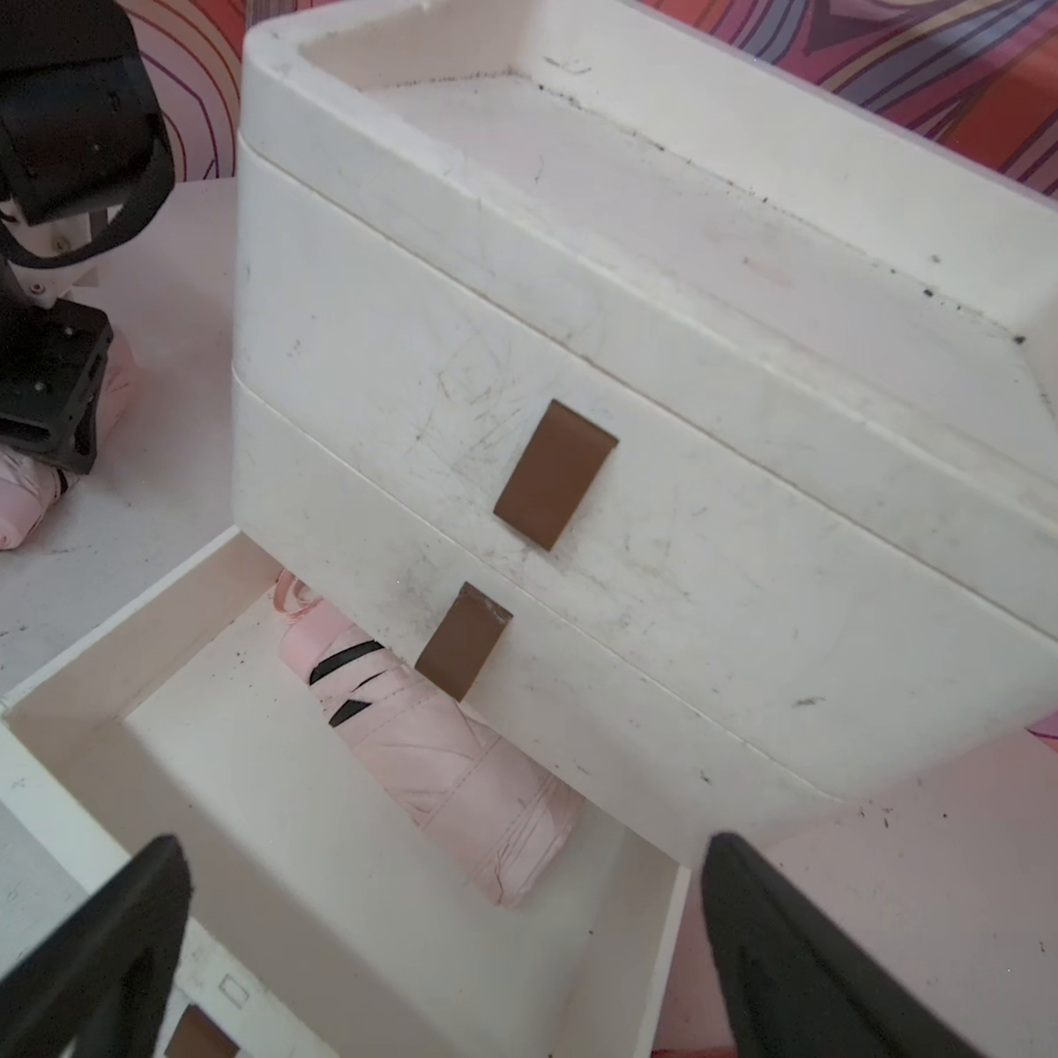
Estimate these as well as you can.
How far should the jaws open to grab the brown drawer handle located at (565, 453)? Report lengths in cm. 2.0 centimeters
Work out how far the brown drawer handle located at (565, 453) is from the camera's viewpoint. Report lengths in cm. 16.0 centimeters
